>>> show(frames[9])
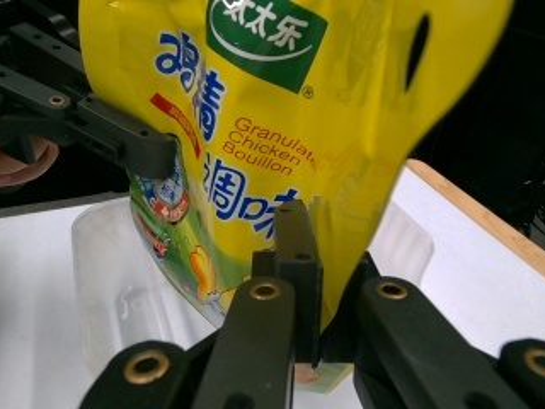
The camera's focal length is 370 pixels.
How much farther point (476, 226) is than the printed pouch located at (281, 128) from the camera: 0.341 m.
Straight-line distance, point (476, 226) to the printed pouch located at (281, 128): 0.421 m.
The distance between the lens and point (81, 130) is 0.151 m.
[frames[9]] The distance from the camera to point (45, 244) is 0.354 m.
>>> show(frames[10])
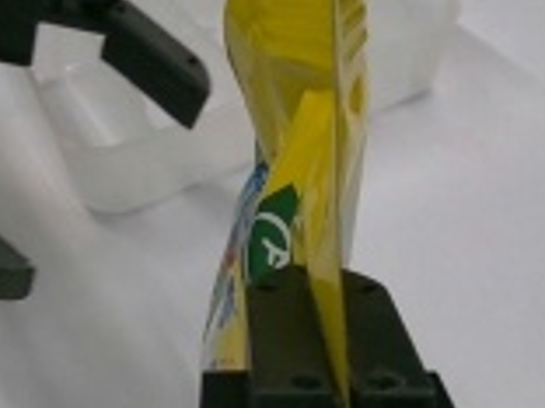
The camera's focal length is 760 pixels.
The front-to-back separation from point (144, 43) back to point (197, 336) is 0.075 m.
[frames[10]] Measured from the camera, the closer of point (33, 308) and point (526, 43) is point (33, 308).
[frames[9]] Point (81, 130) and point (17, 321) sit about 0.220 m from each other.
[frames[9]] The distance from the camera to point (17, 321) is 0.289 m.
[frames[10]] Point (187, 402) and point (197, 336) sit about 0.033 m from each other.
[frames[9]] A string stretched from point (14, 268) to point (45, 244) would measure 0.033 m.
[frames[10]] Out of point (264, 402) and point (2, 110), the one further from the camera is point (2, 110).
